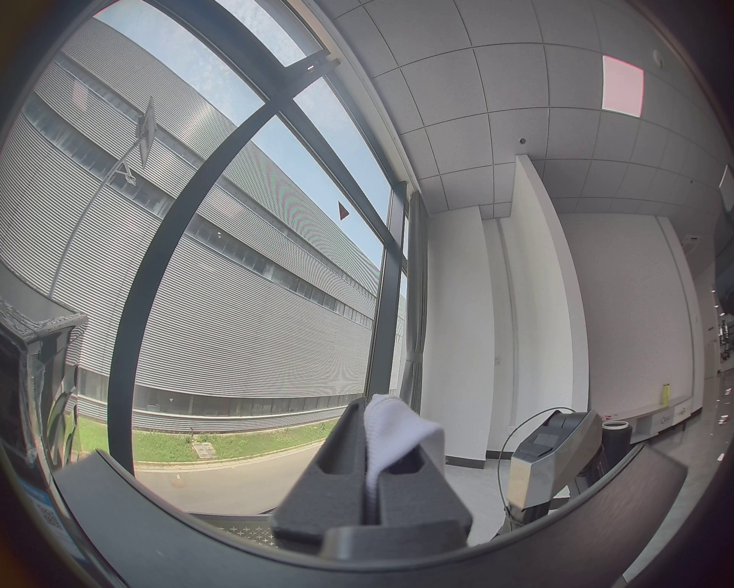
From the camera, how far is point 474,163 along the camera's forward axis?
174.7 centimetres

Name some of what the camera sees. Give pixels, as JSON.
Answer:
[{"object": "white cloth", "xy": [398, 432]}]

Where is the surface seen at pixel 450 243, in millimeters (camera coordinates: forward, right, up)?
(2265, 1021, 616)

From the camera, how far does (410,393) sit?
1.645 m

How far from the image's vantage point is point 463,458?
4.600 ft

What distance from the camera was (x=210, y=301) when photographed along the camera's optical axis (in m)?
0.570

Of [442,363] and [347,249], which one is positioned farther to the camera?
[442,363]

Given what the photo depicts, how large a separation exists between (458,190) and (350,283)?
189.8 cm

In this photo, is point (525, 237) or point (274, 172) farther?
point (525, 237)

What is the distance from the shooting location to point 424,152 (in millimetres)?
1779

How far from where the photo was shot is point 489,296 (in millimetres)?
1859

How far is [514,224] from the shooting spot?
2145mm

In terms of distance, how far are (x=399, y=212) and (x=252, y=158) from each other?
164.8cm

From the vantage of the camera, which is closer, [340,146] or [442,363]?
[340,146]

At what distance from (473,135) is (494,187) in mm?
743

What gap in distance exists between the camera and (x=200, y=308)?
53.9 centimetres

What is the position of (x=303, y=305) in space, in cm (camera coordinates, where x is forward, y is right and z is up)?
(97.0, -31.7, -5.5)

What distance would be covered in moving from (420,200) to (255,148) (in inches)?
80.98
